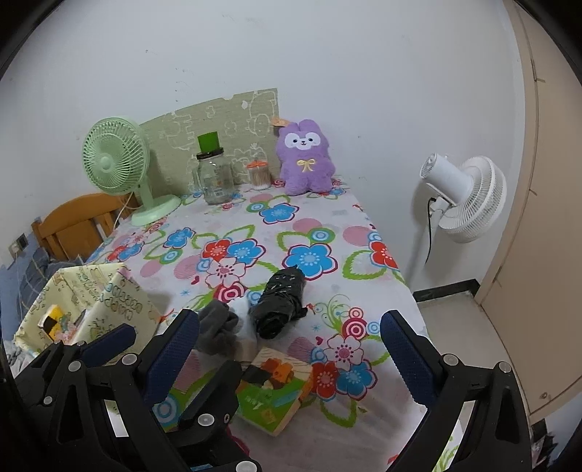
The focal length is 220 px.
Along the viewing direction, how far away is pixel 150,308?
~0.237 m
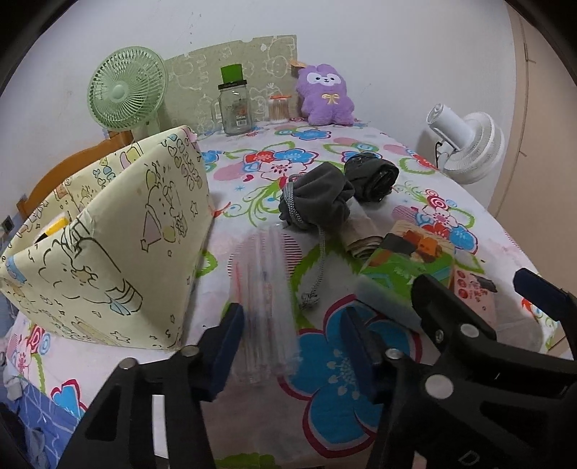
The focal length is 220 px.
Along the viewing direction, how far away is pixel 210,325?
~0.130 m
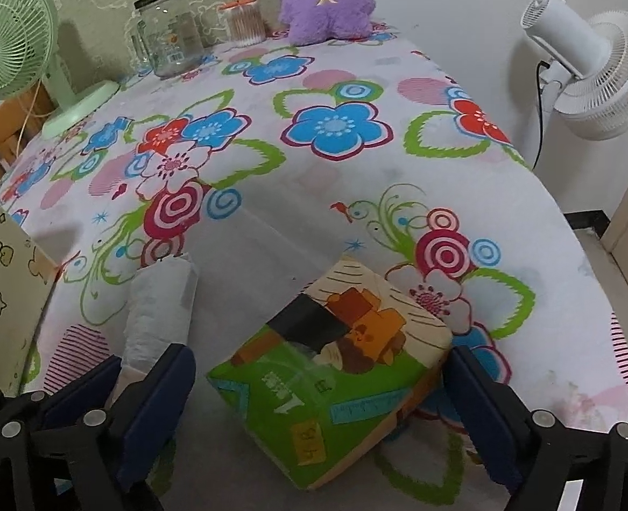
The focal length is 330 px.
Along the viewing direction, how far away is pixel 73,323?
~0.157 m
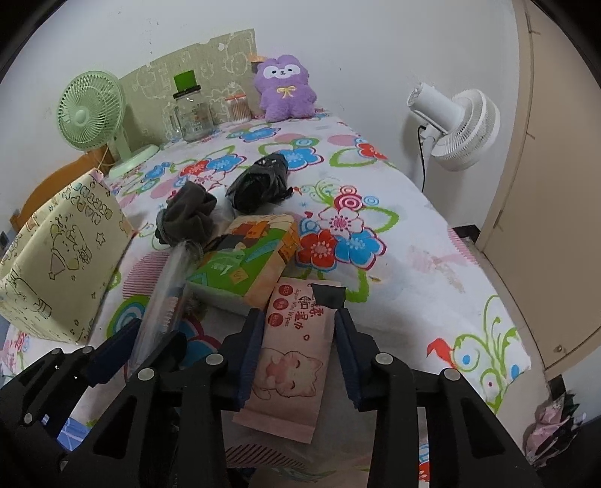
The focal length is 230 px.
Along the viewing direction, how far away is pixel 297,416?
~0.090 m
